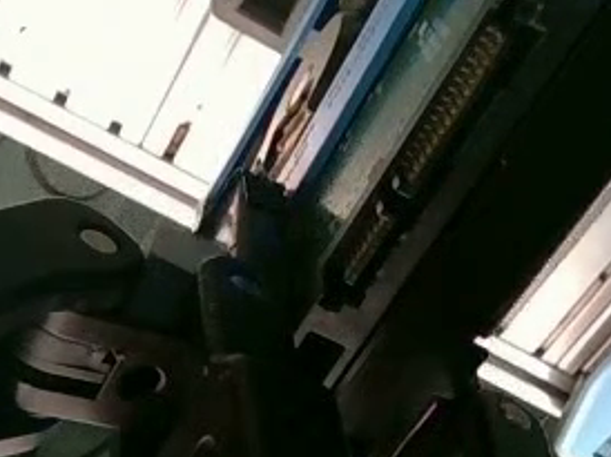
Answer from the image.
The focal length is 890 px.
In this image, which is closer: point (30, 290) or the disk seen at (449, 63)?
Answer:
It's point (30, 290).
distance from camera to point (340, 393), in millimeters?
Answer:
It's about 126 mm away.
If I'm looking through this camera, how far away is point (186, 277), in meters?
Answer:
I'd estimate 0.120 m.
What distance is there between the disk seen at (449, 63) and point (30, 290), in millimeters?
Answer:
Somewhere around 61 mm.
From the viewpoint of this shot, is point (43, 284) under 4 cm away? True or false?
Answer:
false
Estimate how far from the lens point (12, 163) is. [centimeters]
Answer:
Maybe 149.4 cm.
